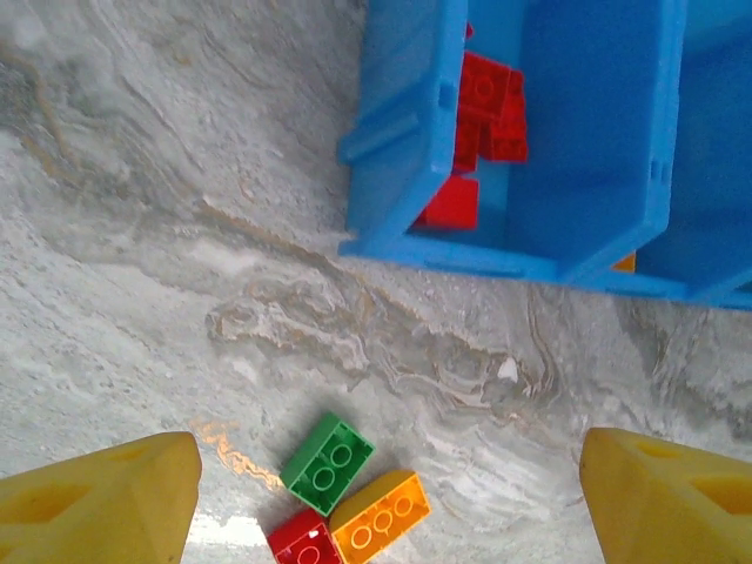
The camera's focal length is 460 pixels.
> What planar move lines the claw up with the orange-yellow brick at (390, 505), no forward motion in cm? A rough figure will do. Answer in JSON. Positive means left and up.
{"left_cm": 0, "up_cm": -18}
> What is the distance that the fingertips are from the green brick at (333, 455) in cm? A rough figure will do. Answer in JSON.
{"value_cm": 20}
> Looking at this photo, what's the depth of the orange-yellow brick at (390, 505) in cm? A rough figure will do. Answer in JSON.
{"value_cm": 29}
